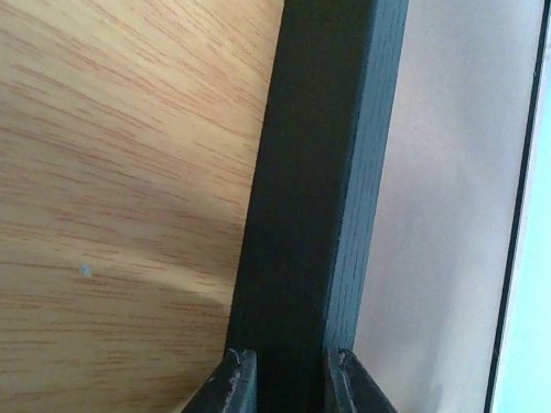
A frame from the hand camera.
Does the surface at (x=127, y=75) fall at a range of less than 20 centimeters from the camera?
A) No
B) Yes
B
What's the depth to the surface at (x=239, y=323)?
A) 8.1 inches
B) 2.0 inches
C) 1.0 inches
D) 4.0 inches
D
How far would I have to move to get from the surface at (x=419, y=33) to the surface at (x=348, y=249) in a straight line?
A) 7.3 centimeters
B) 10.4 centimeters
B
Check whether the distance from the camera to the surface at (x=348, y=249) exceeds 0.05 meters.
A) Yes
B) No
A
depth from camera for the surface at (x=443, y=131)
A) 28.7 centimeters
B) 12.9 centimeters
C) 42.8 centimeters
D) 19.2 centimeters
D
